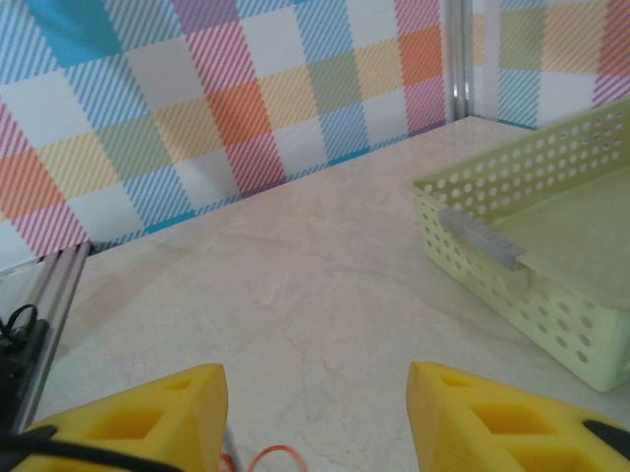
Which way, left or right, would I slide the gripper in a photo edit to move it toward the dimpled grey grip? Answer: right
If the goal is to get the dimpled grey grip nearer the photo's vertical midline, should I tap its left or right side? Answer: right
